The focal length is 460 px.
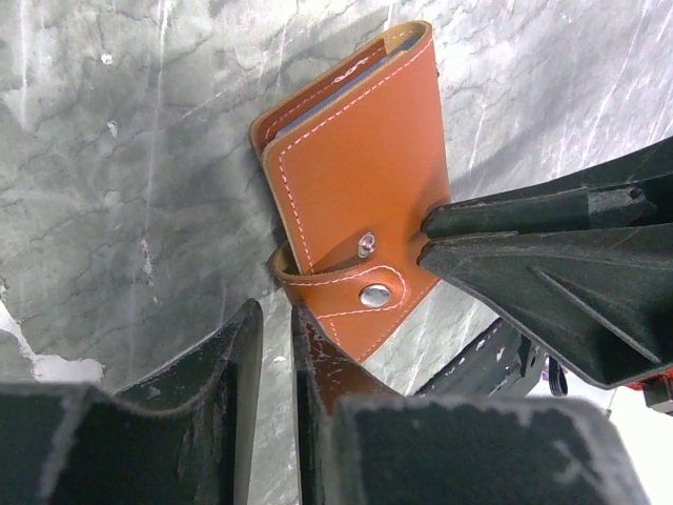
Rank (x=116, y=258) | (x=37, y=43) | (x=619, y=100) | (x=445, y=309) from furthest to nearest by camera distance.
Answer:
(x=619, y=100) → (x=445, y=309) → (x=116, y=258) → (x=37, y=43)

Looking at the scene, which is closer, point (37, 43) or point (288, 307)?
point (37, 43)

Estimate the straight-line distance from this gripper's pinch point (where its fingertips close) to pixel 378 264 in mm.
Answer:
40

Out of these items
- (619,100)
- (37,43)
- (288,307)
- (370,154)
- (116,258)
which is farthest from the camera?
(619,100)

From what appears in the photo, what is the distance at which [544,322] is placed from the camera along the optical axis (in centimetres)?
17.2

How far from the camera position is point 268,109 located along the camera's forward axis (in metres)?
0.131

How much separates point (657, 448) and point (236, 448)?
1.031m

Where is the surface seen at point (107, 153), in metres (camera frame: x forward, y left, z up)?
(0.104, 0.055, 0.024)

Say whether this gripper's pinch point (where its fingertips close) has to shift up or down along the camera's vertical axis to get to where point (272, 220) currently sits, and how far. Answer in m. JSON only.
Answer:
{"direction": "up", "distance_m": 0.029}

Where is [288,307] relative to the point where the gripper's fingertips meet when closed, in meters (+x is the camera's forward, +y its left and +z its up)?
(0.019, -0.002, -0.002)

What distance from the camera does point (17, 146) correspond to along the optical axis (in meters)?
0.090

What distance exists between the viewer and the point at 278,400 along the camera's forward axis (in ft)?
0.597

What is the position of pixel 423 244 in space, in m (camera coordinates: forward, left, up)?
(0.181, -0.033, 0.003)

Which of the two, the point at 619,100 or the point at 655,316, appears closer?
the point at 655,316

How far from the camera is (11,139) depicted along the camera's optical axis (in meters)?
0.089

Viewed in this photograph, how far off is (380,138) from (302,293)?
0.180 feet

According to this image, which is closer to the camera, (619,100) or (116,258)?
(116,258)

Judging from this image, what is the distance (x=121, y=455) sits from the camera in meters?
0.039

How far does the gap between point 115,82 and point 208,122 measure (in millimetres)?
26

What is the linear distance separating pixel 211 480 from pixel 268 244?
0.093 m

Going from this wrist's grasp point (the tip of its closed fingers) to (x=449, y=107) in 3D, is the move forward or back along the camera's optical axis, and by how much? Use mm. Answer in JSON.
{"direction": "forward", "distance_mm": 44}

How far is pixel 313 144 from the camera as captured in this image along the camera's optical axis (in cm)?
12.5

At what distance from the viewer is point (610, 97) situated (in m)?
0.308

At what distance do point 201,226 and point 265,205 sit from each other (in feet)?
0.075

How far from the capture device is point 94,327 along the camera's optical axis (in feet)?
0.383

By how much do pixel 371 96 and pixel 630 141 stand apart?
0.321 meters

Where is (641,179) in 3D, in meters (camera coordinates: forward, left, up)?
(0.148, -0.094, 0.023)
